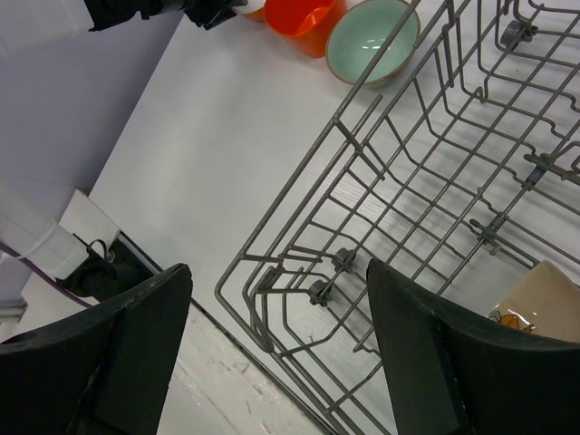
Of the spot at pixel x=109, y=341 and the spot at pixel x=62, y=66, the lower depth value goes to the spot at pixel x=109, y=341.
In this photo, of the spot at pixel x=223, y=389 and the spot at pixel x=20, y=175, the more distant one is the spot at pixel x=20, y=175.
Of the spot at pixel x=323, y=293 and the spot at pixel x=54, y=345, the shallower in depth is the spot at pixel x=54, y=345.
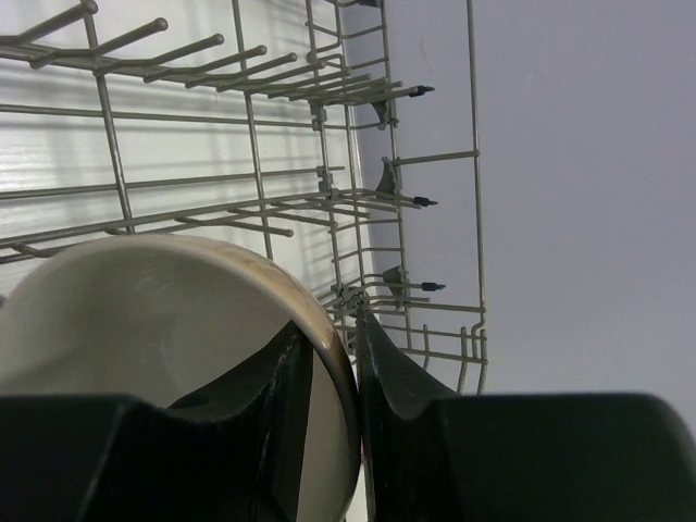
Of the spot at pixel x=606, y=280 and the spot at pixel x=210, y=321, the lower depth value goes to the spot at pixel x=210, y=321.
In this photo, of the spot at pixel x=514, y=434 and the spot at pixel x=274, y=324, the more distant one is the spot at pixel x=274, y=324.
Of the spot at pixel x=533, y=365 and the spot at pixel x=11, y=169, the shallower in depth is the spot at pixel x=11, y=169.
